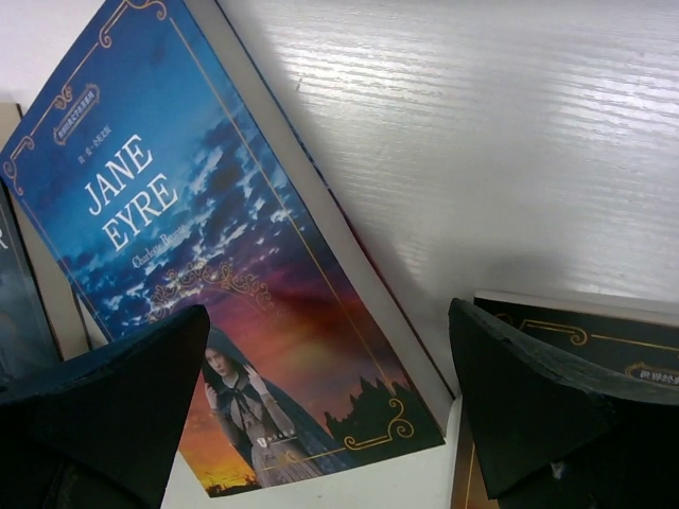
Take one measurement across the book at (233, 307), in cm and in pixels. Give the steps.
Actual size: about 20.5 cm
Opposite edges: (74, 42), (332, 472)
Size in pixels = sqrt((332 - 74)^2 + (472 - 42)^2) = 501 px
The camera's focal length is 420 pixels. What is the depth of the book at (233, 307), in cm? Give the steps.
Distance = focal length * actual size / size in pixels = 420 * 20.5 / 501 = 17.2 cm
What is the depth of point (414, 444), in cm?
15.9
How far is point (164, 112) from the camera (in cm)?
15.9
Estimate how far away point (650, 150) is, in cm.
12.8
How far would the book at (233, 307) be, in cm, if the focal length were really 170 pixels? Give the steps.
Distance = focal length * actual size / size in pixels = 170 * 20.5 / 501 = 7.0 cm
